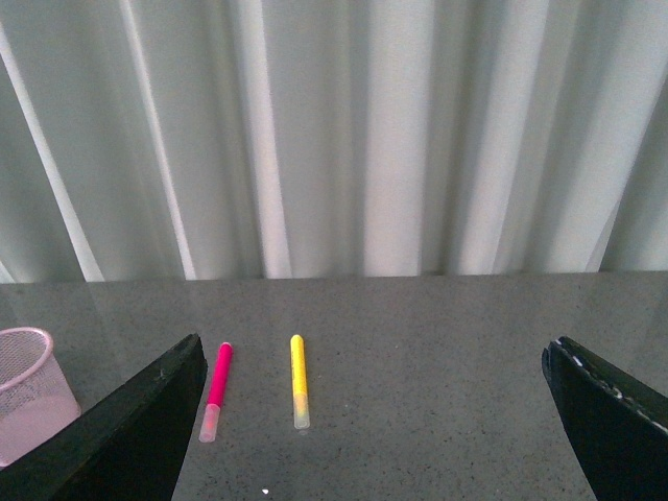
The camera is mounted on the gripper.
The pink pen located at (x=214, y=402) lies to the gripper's left.
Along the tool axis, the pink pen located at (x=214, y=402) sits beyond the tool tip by 224 millimetres.
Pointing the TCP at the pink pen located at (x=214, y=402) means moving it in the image down.
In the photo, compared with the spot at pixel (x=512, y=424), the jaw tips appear higher.
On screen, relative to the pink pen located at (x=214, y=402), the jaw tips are higher.
